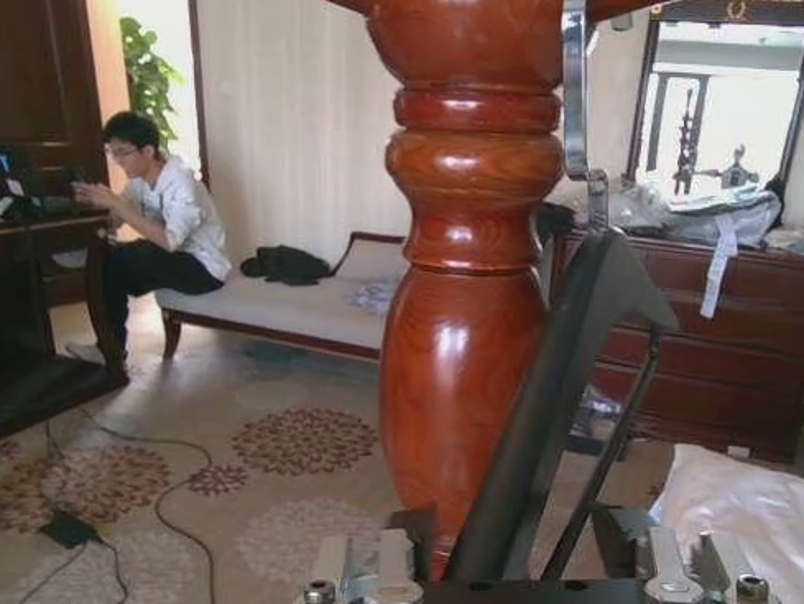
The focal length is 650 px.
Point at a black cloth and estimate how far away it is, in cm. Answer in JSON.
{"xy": [138, 267], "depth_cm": 296.3}
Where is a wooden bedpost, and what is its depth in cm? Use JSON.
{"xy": [467, 38], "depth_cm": 21.7}
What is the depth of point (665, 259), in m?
2.73
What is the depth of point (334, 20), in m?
3.30
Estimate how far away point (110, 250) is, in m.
2.87
